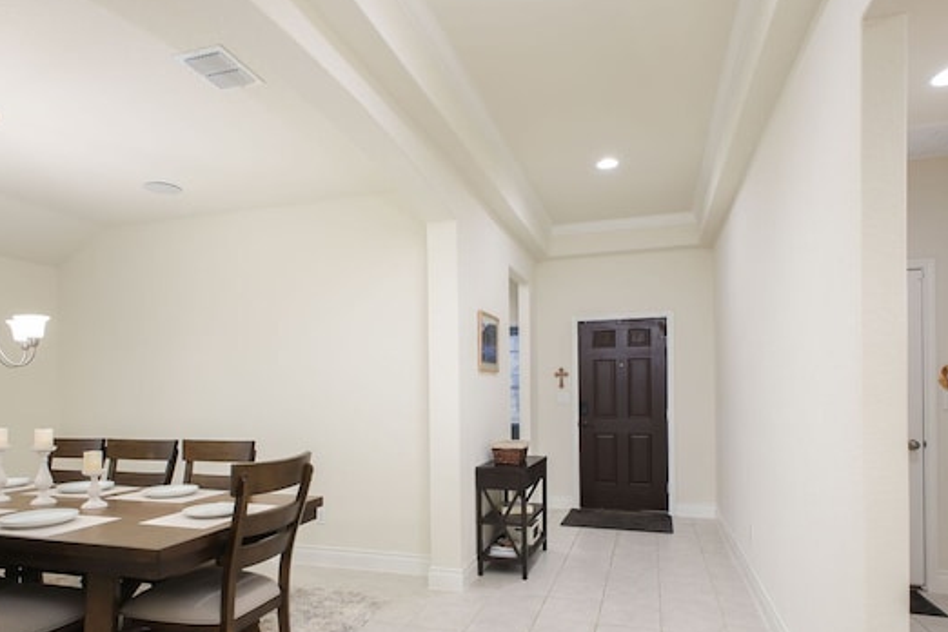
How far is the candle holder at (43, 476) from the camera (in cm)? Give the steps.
Edges: (49, 445), (49, 506)
Actual size ≈ 29.0 cm
Size in the image = 506 - 445 = 61 px
Focal length ≈ 570 px
Distance from the camera = focal length · actual size / size in the image = 570 · 29.0 / 61 = 271.0 cm
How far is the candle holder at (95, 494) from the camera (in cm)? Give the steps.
Edges: (94, 473), (94, 510)
Actual size ≈ 16.5 cm
Size in the image = 510 - 473 = 37 px
Distance from the camera = focal length · actual size / size in the image = 570 · 16.5 / 37 = 254.2 cm
